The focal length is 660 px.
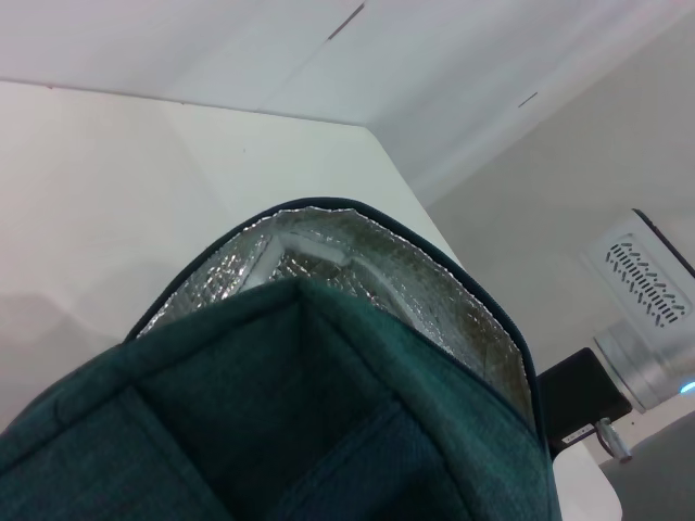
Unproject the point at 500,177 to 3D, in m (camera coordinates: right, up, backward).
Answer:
(0.355, 0.192, -1.478)

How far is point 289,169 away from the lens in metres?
0.64

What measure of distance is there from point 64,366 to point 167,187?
18.0 cm

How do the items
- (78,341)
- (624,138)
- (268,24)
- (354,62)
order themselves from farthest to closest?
(624,138) → (354,62) → (268,24) → (78,341)

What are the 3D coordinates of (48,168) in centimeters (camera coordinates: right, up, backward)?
(-17.6, 5.7, -40.3)

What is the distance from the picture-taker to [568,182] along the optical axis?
1.44m

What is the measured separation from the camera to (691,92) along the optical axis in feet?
4.34

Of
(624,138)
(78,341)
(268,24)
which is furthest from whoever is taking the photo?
(624,138)

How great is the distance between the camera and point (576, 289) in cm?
148.4

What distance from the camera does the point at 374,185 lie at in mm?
770

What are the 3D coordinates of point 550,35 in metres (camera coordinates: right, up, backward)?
(0.283, 0.309, -0.903)

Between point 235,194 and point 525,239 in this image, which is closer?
point 235,194

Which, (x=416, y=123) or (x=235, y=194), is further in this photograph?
(x=416, y=123)

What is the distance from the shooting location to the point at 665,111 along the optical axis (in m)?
1.35

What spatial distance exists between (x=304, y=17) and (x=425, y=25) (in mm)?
178

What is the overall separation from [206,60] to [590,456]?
0.67 metres

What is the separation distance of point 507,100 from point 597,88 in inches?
15.55

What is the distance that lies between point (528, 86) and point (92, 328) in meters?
0.90

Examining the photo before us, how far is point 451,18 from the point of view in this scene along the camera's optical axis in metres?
0.68

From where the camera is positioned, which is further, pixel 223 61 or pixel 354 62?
pixel 354 62

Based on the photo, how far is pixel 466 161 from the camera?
4.388ft

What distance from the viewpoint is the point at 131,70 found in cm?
46.9

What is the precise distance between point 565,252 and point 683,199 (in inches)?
9.99
